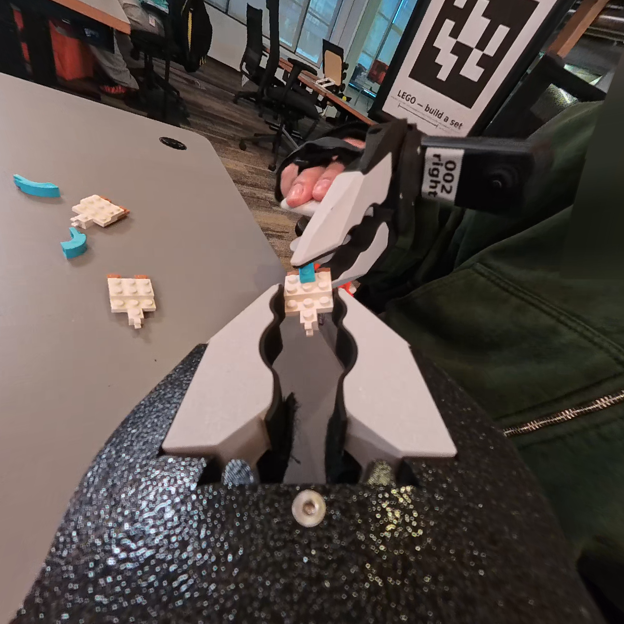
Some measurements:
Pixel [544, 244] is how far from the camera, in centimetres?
The camera is 21.6 cm from pixel [544, 244].

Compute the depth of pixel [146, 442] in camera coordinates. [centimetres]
About 6.2 cm.

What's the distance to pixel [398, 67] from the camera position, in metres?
0.604 m, roughly.

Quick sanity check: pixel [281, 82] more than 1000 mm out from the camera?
Yes

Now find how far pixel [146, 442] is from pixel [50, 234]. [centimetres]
The distance is about 21.5 cm.

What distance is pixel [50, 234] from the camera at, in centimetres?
It's 19.2 cm away.

